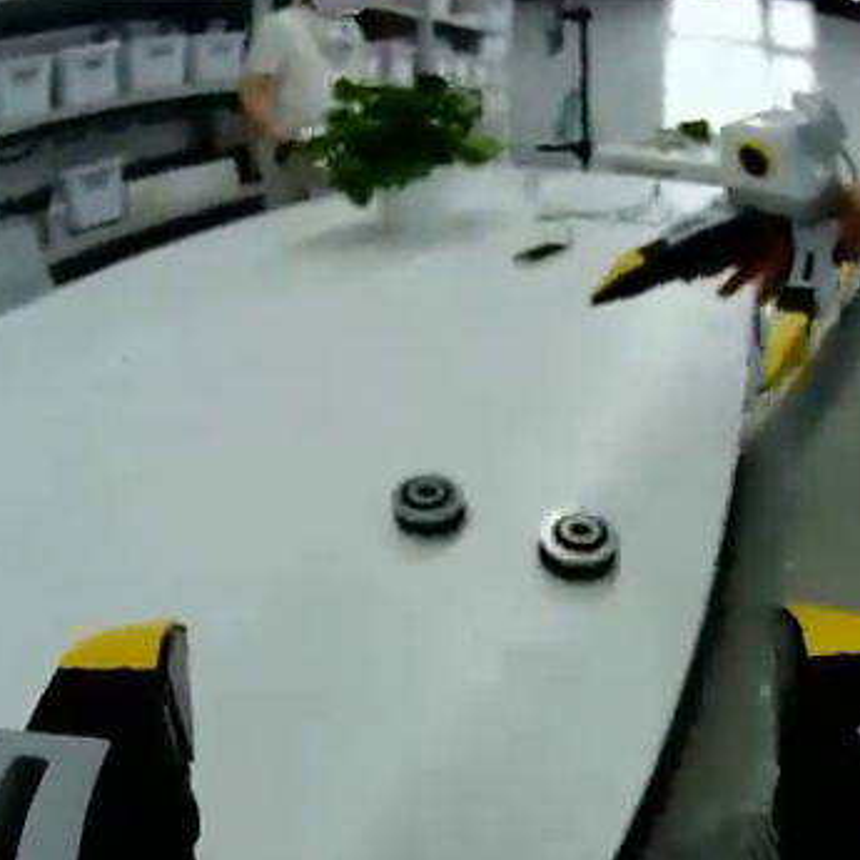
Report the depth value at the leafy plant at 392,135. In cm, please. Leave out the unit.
84.4
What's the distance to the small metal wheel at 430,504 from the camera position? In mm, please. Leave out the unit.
301
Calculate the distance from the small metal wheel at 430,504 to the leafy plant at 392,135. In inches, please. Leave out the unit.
29.4
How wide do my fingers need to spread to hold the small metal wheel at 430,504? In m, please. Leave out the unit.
0.042
